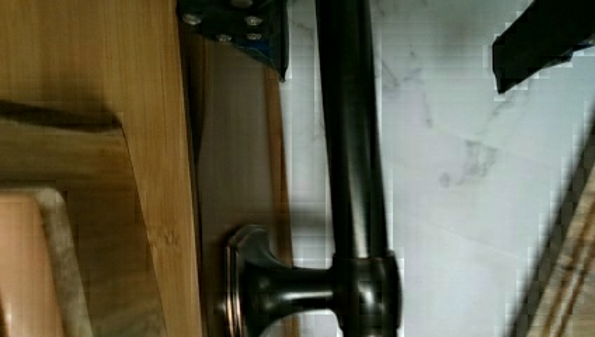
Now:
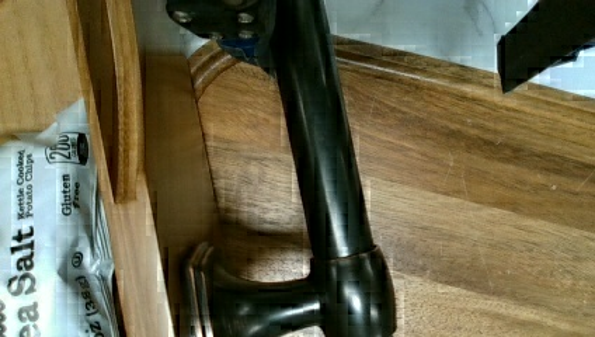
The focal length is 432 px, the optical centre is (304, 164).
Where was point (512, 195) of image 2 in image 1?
out of view
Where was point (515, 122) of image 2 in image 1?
out of view
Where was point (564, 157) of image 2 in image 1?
out of view
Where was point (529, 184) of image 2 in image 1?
out of view
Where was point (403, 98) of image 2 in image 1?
out of view
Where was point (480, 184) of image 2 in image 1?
out of view
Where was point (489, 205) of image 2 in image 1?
out of view
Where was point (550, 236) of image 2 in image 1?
out of view
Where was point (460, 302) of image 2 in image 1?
out of view
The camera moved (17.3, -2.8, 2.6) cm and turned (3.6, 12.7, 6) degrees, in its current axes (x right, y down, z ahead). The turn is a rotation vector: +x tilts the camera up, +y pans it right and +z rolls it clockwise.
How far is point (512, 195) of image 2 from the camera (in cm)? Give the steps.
Match in image 1: out of view, so can't triangulate
Depth by eye ≈ 21.6 cm
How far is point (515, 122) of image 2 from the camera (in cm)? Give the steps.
Match in image 1: out of view, so can't triangulate
Depth by eye ≈ 21.8 cm
